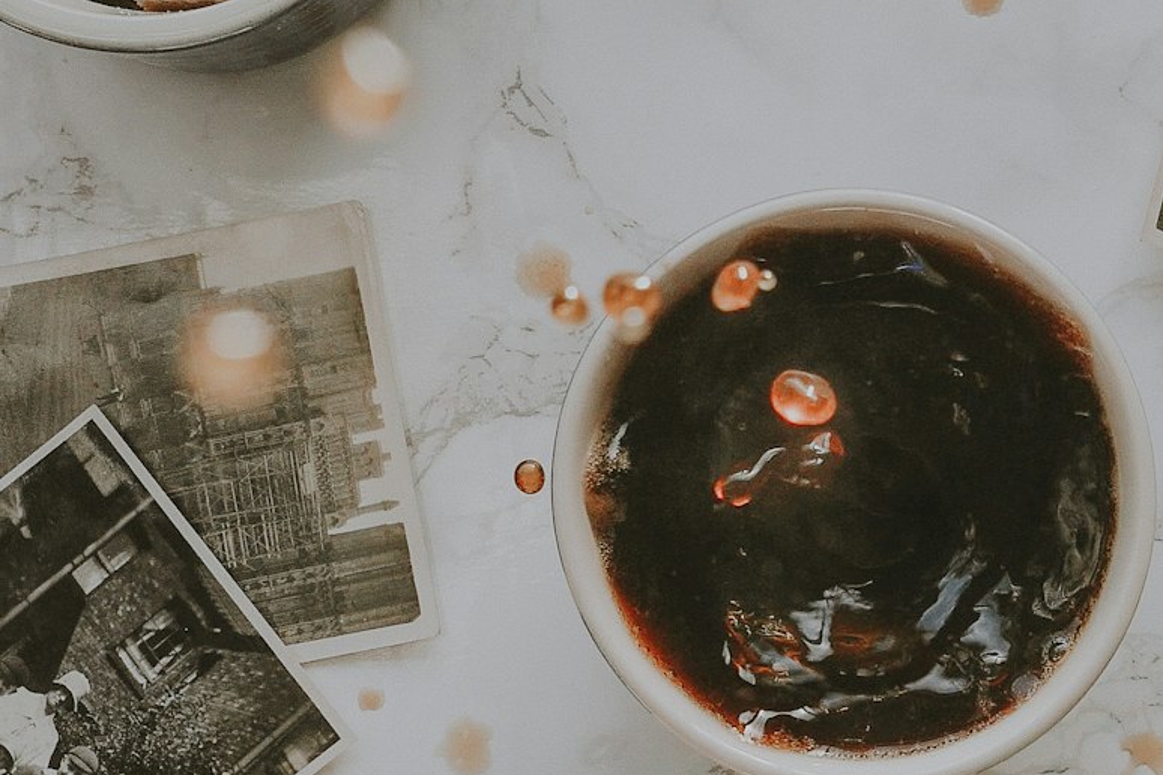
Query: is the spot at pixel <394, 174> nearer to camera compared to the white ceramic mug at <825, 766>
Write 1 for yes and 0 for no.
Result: 0
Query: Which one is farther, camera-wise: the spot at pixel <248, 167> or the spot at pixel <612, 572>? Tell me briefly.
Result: My answer is the spot at pixel <248, 167>.
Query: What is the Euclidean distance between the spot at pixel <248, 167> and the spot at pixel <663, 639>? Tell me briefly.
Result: Roughly 12.2 centimeters in a straight line.
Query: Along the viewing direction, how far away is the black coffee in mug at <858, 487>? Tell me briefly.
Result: 30.8 centimeters, roughly.
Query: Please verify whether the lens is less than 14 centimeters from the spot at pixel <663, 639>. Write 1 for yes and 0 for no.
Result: 0
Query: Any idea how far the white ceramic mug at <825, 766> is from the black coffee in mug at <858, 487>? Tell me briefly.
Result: Estimated: 4.3 centimeters.
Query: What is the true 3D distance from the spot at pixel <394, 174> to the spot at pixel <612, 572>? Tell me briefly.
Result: 9.9 centimeters or so.
